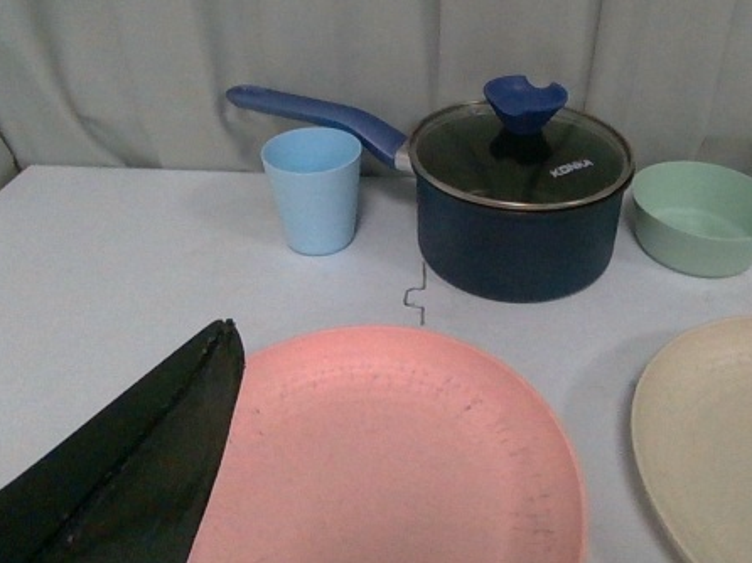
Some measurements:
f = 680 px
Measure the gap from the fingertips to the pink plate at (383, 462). Approximately 12.2 inches.
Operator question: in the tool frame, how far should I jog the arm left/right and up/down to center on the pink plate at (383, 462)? Left by 1.6 inches, down by 10.0 inches.
